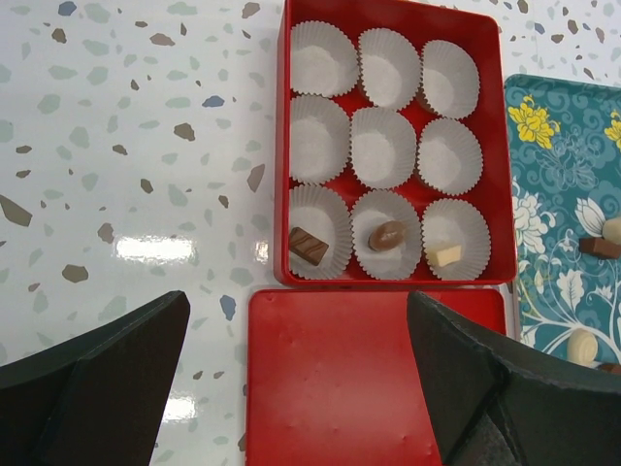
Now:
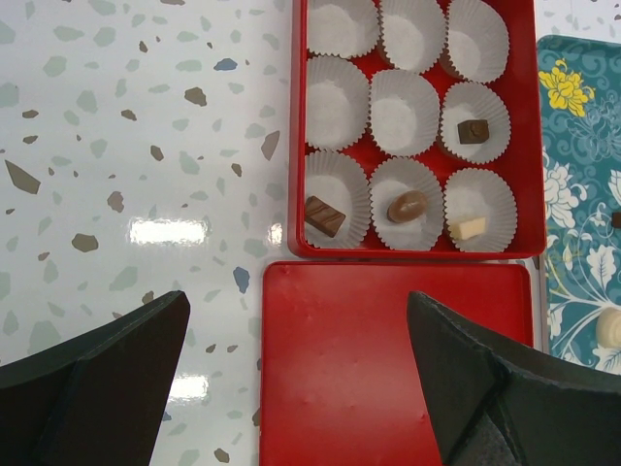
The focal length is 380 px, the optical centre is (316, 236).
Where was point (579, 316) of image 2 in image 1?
[551, 337]
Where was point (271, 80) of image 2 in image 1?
[257, 116]
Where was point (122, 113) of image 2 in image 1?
[113, 148]
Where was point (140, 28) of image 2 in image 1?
[131, 67]
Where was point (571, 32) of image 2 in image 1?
[536, 71]
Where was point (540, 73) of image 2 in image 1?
[510, 108]
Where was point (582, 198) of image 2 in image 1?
[551, 225]
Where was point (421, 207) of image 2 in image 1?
[400, 236]
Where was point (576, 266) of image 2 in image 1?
[547, 289]
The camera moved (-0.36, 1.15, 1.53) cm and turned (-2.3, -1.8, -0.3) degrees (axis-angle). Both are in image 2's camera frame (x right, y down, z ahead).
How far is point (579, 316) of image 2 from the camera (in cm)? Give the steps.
In image 1: (551, 337)
Lens distortion: small
Corrected for the turn = (551, 337) rotated by (2.3, 1.8, 0.3) degrees = (565, 324)
Parallax in x = 565 - 579 = -14 px
Pixels from centre = 565 - 316 = 249 px
Depth = (focal length * move right - pixels from centre * move ahead) / parallax = (380 * (-0.36) - 249 * 1.53) / (-14) = (-136.8 - 380.97) / (-14) = -517.77 / (-14) = 37.0 cm
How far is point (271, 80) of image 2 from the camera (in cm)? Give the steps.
In image 1: (257, 116)
Lens distortion: small
Corrected for the turn = (257, 116) rotated by (2.3, 1.8, 0.3) degrees = (269, 99)
Parallax in y = 99 - 80 = 19 px
Pixels from centre = 99 - 236 = -137 px
Depth = (focal length * move down - pixels from centre * move ahead) / parallax = (380 * 1.15 - (-137) * 1.53) / 19 = (437 - (-209.61)) / 19 = 646.61 / 19 = 34.0 cm
